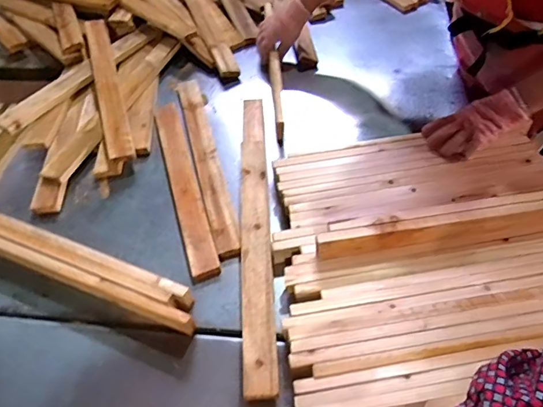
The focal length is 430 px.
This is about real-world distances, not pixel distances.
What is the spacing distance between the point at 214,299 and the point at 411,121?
1.851 ft

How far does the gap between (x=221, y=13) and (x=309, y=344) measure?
91.1 centimetres

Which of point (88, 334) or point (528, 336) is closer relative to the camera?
point (528, 336)

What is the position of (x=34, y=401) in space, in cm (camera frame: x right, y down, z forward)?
(-33.7, 28.2, 62.9)

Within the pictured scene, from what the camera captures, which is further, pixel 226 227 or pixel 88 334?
pixel 226 227

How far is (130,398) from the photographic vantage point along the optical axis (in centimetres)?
62.3

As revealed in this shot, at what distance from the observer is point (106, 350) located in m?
0.670

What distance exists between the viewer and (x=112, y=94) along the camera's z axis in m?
0.953

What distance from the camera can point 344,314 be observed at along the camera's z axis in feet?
2.024

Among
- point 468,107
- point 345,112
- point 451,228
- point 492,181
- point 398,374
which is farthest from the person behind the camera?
point 345,112

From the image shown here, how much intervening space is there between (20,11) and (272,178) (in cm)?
88.9

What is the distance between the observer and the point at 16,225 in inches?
29.56

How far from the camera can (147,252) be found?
0.767 meters

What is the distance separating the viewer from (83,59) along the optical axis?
3.393 feet

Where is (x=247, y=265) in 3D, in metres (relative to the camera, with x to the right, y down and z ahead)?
(-0.039, 0.100, 0.698)

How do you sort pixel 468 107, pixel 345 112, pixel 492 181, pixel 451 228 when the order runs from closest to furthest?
1. pixel 451 228
2. pixel 492 181
3. pixel 468 107
4. pixel 345 112

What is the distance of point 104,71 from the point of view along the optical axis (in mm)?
988

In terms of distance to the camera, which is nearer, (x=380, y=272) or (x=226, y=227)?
(x=380, y=272)

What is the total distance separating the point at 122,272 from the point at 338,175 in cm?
40.6

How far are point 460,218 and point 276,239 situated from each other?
0.964ft

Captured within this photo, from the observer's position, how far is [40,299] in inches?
28.72

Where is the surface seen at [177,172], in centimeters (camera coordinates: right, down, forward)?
(-18.5, -6.1, 85.4)

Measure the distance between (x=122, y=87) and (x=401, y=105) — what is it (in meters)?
0.626
